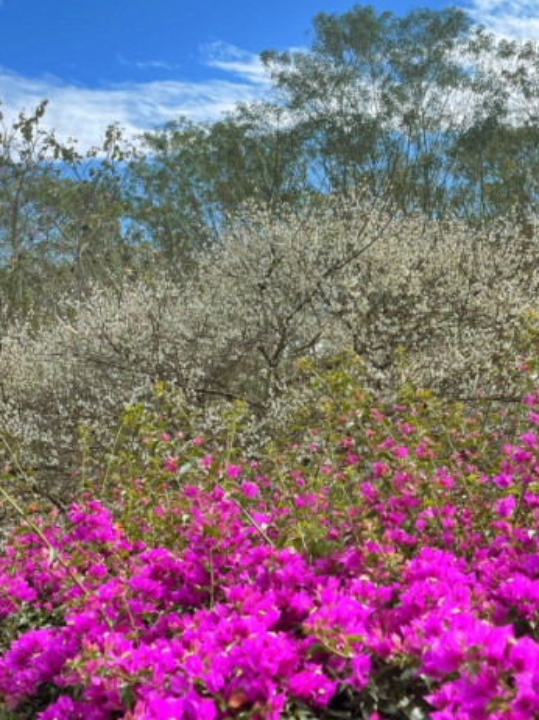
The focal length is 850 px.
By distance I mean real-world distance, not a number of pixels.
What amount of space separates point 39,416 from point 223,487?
4.75 meters

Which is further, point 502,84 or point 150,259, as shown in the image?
point 502,84

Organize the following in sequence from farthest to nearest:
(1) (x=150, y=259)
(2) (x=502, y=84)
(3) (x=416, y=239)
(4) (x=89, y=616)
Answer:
(2) (x=502, y=84) > (1) (x=150, y=259) > (3) (x=416, y=239) > (4) (x=89, y=616)

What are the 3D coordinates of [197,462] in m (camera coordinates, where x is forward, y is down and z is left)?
(2.54, 0.30, 0.21)

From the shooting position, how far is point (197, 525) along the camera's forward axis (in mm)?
2416

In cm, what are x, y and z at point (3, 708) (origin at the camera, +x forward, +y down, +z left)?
(210, 85, 65)

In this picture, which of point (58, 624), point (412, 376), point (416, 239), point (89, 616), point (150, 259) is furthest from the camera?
point (150, 259)

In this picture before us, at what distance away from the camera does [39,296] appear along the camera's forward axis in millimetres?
12782

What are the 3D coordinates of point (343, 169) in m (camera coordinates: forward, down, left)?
(20.29, -4.56, -1.77)

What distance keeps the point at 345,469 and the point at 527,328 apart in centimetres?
99

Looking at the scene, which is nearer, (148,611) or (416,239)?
(148,611)

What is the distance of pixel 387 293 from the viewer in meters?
7.38

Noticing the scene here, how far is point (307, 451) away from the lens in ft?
12.0

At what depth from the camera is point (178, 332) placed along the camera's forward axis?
7.20m

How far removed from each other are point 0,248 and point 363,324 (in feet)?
28.7

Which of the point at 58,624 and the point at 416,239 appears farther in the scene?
the point at 416,239

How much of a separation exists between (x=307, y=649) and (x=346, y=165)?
19573mm

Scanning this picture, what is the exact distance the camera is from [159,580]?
92.0 inches

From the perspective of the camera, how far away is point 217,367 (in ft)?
24.0

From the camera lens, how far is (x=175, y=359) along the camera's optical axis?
718cm

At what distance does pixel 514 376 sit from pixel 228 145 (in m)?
17.5

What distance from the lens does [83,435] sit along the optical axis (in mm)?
3534

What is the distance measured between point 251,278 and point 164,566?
17.3ft
